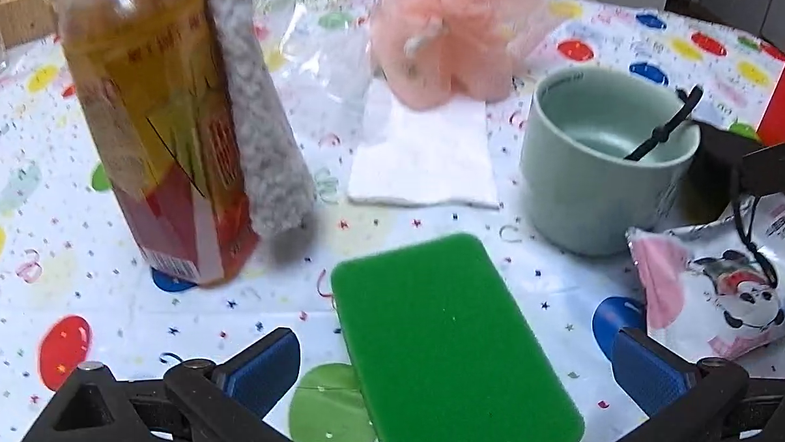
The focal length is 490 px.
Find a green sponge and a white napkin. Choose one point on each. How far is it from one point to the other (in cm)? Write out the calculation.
Green sponge: pixel (449, 341), depth ≈ 17.7 cm
White napkin: pixel (428, 152), depth ≈ 29.6 cm
Gap across the image ≈ 8.6 cm
Depth gap = 29.6 - 17.7 = 11.9 cm
Total distance = √(gap across the image² + depth gap²) = √(8.6² + 11.9²) = 14.7 cm
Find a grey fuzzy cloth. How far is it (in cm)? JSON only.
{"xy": [258, 93], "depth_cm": 18.3}
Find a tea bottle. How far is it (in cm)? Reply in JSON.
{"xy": [148, 93], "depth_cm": 14.7}
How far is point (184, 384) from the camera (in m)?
0.08
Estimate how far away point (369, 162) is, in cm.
28.5
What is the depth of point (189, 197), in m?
0.18
